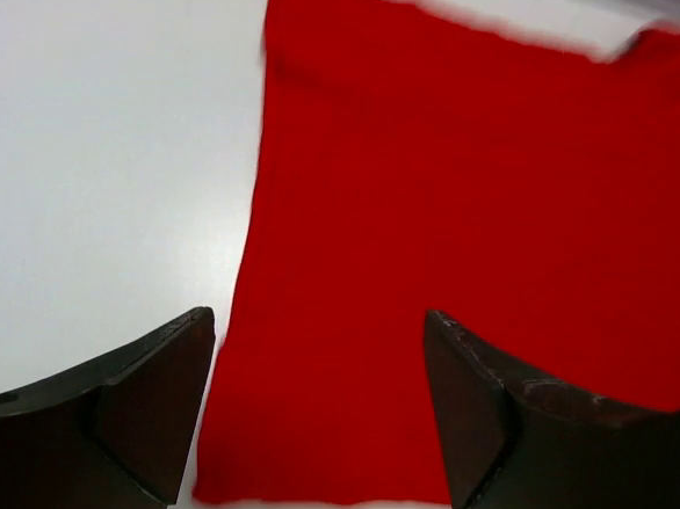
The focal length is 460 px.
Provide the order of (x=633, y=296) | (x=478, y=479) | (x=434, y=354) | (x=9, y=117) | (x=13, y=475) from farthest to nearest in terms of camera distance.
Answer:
(x=633, y=296) → (x=9, y=117) → (x=434, y=354) → (x=478, y=479) → (x=13, y=475)

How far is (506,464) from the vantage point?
78 millimetres

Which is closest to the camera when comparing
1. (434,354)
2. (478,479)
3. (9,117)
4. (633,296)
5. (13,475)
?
(13,475)

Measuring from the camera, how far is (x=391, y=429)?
369 millimetres

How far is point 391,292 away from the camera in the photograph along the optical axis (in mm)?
393

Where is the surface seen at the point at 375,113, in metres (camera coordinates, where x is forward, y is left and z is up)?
(0.428, -0.033, 0.131)

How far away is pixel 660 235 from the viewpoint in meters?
0.477

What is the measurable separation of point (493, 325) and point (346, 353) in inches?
5.47

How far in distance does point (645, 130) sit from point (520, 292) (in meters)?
0.251

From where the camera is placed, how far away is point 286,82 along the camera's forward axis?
0.413 metres

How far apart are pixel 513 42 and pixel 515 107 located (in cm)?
7.7

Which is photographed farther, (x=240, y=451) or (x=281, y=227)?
(x=281, y=227)

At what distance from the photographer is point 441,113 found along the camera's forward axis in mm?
445

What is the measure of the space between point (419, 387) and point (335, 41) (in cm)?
32.5

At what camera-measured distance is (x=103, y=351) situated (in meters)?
0.333

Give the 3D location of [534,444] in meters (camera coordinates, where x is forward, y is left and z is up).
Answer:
(0.066, -0.029, -0.028)

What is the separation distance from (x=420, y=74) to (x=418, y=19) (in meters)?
0.064

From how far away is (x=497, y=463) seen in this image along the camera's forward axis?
81 millimetres

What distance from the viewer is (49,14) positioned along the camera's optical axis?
377 millimetres

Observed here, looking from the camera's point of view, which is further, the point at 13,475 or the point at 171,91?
the point at 171,91

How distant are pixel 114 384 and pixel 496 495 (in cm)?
7.4

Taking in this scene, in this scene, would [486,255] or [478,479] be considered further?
[486,255]

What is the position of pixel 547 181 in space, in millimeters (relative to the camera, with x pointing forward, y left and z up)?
(457, -206, 73)
